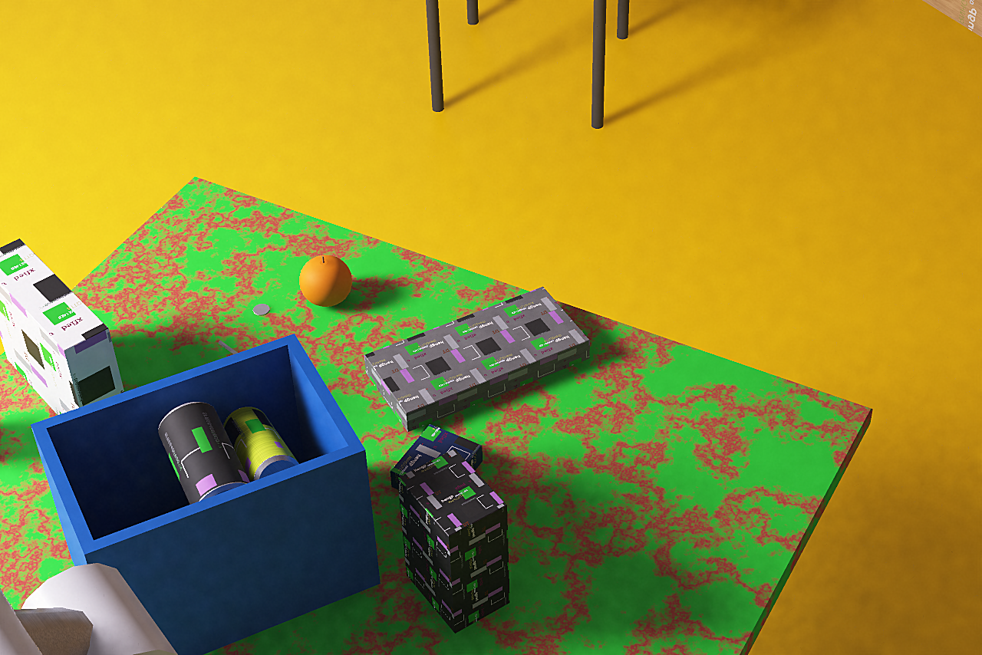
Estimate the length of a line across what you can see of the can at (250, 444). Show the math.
Actual size: about 4.8 cm
Opposite edges: (236, 452), (276, 432)
Apparent size = sqrt((276 - 236)^2 + (452 - 432)^2) = 45 px
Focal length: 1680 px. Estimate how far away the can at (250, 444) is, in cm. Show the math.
Depth = focal length * actual size / apparent size = 1680 * 4.8 / 45 = 179.2 cm
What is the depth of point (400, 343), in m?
2.12
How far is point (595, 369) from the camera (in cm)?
212.9
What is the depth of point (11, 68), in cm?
412.3
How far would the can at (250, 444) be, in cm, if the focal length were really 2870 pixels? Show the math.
Depth = focal length * actual size / apparent size = 2870 * 4.8 / 45 = 306.1 cm
